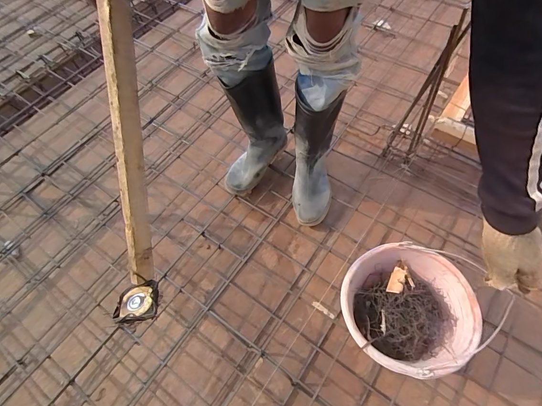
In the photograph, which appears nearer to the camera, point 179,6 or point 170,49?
point 170,49

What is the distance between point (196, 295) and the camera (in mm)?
888

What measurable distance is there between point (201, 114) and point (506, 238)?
1089 millimetres

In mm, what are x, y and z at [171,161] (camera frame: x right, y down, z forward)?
(-352, -148, 1103)

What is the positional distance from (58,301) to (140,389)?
40.3 centimetres

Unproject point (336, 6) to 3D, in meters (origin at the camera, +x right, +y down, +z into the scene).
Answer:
(0.104, -0.312, 0.494)

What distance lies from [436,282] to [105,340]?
0.862m

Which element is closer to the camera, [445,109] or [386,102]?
[445,109]

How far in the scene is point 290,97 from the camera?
1298 millimetres

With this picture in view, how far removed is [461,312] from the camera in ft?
2.045

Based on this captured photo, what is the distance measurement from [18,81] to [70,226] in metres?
0.839

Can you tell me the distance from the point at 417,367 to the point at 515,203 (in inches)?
13.44

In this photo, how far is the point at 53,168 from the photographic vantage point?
1203 mm

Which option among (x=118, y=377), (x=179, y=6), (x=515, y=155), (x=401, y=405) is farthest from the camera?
(x=179, y=6)

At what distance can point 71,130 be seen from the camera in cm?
126.5

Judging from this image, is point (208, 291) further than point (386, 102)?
No

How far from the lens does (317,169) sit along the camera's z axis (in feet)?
2.985

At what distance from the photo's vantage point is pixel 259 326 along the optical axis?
84.5cm

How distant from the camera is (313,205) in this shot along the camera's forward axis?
913 mm

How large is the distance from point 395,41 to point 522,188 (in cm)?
122.8

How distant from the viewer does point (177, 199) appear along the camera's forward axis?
106.9 cm

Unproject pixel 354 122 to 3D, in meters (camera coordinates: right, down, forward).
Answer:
(0.309, -0.299, 1.154)

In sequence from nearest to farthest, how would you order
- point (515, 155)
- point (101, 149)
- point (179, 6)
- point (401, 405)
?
point (515, 155)
point (401, 405)
point (101, 149)
point (179, 6)
